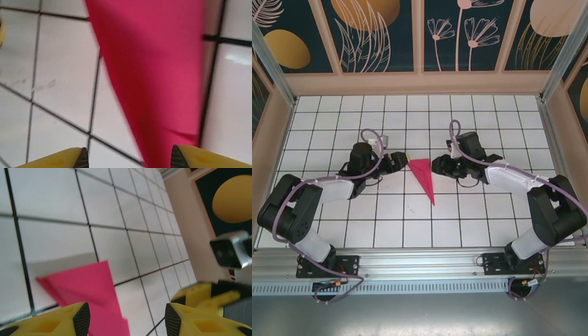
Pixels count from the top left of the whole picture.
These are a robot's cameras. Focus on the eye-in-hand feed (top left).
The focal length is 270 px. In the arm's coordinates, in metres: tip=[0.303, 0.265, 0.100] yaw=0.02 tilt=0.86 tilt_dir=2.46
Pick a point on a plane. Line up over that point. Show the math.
Plane: at (161, 64)
Where the gripper would land: (228, 122)
Offset right in the image: about -0.035 m
Offset up in the image: about 0.036 m
Image right, in the arm's axes = (cos(yaw), sin(yaw)) = (cos(0.02), sin(0.02)) = (1.000, 0.020)
Image up, in the arm's axes = (-sin(yaw), cos(yaw)) = (-0.020, 1.000)
Move = offset right * image right + offset up * image up = -0.035 * (1.000, 0.020) + 0.036 * (-0.020, 1.000) = (-0.036, 0.035) m
New position = tip + move = (0.303, 0.265) + (-0.036, 0.035) = (0.267, 0.300) m
Length of the move = sqrt((-0.036)^2 + 0.035^2) = 0.050 m
Lined up before moving (within 0.02 m)? 0.050 >= 0.02, so no
